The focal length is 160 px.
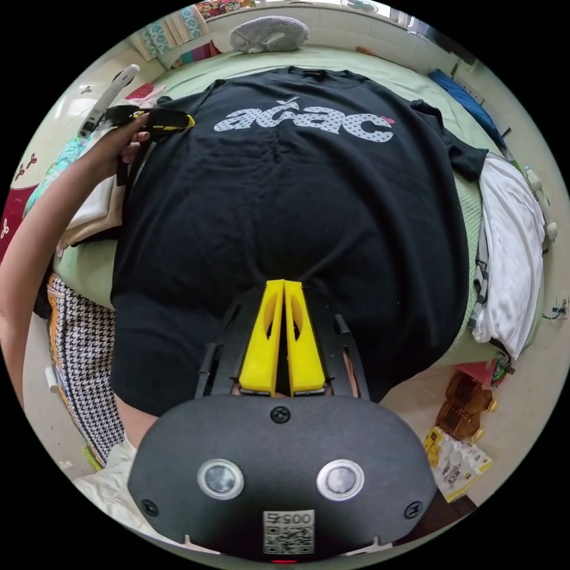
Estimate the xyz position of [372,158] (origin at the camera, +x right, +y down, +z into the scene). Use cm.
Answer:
(10.2, -15.2, 14.4)

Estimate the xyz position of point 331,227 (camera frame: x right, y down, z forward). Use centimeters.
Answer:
(4.3, -5.6, 14.7)

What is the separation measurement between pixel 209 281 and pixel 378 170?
22.3cm

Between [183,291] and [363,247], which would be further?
[183,291]

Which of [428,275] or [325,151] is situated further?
[325,151]

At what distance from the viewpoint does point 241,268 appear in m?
0.155

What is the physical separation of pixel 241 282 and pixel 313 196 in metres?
0.112

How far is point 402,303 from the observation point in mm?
135

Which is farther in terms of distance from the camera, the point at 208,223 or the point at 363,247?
the point at 208,223

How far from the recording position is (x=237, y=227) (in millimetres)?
157

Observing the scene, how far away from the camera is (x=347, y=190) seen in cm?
14.7

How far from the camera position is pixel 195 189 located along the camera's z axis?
0.169m

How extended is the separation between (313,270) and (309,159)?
0.132 m

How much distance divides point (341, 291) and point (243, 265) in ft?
0.314

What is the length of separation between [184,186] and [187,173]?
0.086ft

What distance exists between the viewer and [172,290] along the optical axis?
16.7cm

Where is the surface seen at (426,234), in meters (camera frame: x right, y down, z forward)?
(0.149, -0.056, 0.133)

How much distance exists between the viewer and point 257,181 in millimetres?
160

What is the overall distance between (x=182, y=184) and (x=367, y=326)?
284 mm

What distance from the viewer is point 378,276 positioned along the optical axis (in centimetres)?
14.0

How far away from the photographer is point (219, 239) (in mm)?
159
